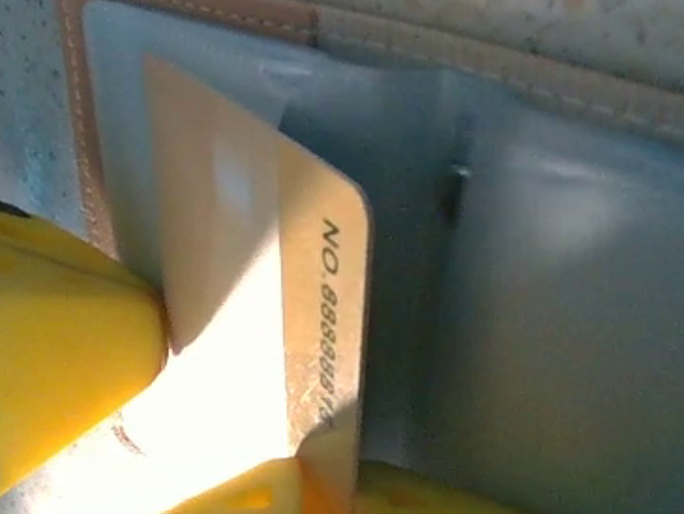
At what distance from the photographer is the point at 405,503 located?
0.259 ft

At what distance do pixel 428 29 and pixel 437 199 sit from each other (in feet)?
0.059

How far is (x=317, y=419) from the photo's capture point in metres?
0.092

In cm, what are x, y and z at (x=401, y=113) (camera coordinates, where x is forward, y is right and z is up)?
(7.4, 0.6, 1.5)

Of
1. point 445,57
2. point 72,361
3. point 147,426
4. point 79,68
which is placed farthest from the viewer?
point 147,426

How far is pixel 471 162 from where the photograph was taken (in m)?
0.072

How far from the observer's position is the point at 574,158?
0.064 metres

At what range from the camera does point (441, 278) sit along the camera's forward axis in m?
0.079

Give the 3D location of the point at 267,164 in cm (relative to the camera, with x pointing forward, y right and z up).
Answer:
(8.4, -0.9, 1.1)

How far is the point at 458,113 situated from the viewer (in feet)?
0.236

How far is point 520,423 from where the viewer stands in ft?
0.254

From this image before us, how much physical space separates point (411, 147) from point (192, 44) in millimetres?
35

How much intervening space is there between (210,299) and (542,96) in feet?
0.191

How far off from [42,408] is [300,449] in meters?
0.038

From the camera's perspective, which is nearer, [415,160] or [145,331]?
[415,160]

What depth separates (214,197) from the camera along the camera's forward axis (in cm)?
9.7

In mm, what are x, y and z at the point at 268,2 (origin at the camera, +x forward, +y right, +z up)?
(91, -9, 32)

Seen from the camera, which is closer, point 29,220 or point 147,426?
point 29,220

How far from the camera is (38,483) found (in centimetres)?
25.8

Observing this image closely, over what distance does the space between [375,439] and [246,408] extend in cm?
2.4

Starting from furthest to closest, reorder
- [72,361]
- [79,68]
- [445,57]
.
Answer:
[79,68] → [72,361] → [445,57]
